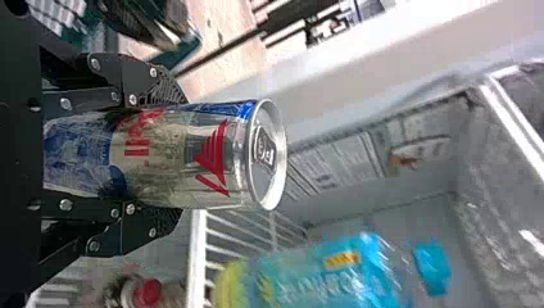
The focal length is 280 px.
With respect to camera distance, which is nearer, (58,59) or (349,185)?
(58,59)

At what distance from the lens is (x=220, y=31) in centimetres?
173.8

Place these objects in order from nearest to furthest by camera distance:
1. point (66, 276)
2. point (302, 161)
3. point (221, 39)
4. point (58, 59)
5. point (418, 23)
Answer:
point (58, 59) < point (418, 23) < point (302, 161) < point (66, 276) < point (221, 39)

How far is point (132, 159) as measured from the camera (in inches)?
5.00

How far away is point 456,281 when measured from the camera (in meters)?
0.45

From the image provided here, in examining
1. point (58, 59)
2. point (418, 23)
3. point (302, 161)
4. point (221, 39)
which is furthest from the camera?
point (221, 39)

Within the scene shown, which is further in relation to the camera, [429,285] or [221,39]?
[221,39]

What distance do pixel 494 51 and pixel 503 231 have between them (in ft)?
0.65

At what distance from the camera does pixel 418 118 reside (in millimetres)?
293

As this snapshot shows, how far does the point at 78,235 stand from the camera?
4.25 inches

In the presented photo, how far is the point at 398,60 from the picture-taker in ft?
0.75

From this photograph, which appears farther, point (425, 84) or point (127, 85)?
point (425, 84)

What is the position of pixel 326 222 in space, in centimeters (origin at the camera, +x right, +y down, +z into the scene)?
(10.0, 13.9, 55.4)

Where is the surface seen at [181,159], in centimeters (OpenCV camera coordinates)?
(-4.1, 0.3, 12.1)

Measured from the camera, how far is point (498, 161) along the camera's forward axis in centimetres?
24.6

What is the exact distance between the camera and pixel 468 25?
204 mm

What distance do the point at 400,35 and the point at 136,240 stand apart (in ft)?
0.74

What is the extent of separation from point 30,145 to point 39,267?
0.04m

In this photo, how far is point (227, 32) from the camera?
1851 mm

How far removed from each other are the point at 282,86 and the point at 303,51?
0.04 meters

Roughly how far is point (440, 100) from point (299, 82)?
0.14 m

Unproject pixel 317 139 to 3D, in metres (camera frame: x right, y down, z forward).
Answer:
(0.046, -0.015, 0.310)

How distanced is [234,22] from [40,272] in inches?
86.59
